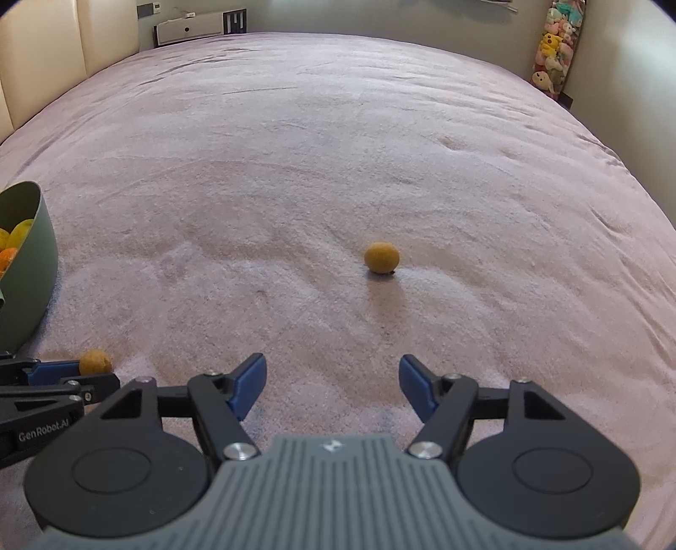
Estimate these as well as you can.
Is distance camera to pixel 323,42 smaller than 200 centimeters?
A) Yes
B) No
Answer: A
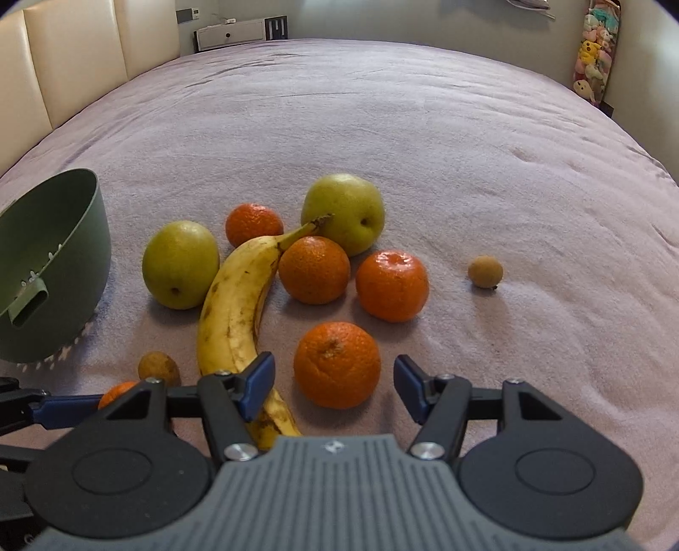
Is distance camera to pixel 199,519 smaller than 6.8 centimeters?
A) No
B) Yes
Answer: B
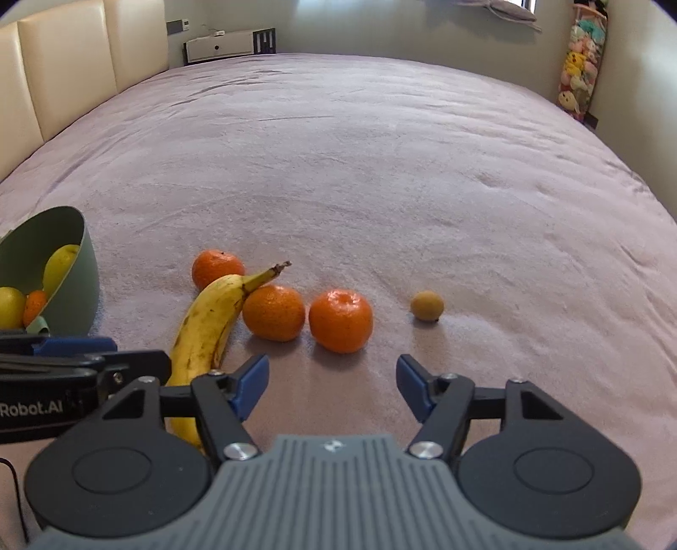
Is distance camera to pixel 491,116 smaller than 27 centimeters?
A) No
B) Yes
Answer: A
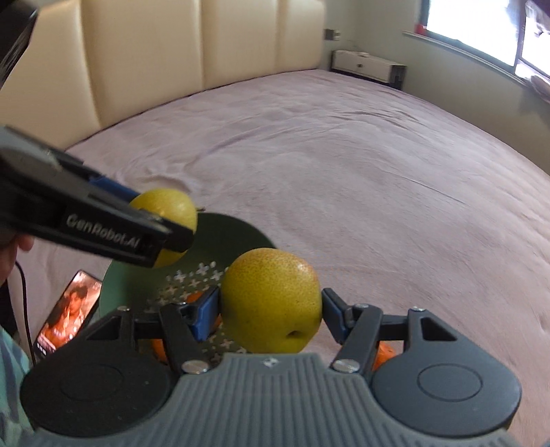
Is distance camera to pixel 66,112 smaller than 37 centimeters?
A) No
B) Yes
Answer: A
